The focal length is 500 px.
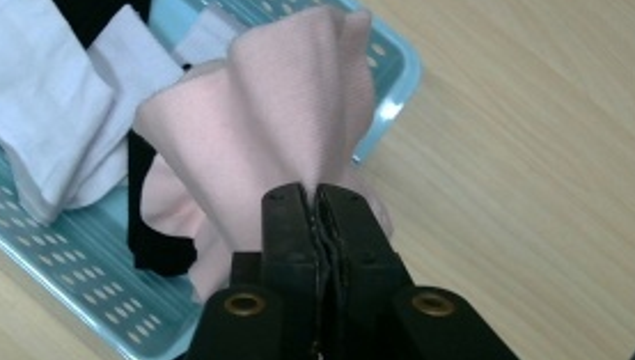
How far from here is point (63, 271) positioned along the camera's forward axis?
24.2 centimetres

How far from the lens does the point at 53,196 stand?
275mm

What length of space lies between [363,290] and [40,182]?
263 millimetres

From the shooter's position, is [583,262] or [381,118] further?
[583,262]

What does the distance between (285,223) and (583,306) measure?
1.061 ft

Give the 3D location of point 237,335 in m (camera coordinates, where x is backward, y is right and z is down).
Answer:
(-0.063, -0.010, 0.020)

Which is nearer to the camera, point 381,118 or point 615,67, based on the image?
point 381,118

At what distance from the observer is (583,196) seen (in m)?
0.357

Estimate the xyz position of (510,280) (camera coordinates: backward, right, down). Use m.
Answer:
(-0.343, 0.127, 0.067)

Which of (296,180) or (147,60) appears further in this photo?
(147,60)

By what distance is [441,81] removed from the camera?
0.353 m

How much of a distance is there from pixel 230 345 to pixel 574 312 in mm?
344

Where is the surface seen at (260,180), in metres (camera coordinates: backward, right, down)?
(-0.129, -0.015, 0.000)

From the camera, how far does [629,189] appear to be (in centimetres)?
36.3

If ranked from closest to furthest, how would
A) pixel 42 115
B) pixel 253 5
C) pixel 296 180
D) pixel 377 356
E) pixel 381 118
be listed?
pixel 377 356, pixel 296 180, pixel 381 118, pixel 42 115, pixel 253 5

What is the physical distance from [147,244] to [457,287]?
20.2 centimetres

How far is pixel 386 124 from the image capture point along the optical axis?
0.257 m

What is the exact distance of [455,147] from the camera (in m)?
0.349

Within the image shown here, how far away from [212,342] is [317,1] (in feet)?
0.802

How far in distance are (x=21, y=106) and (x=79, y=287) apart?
0.128 meters

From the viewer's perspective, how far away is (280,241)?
0.085 metres

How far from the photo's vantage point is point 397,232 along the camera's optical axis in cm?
33.7

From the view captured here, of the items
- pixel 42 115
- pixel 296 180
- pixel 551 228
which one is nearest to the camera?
pixel 296 180
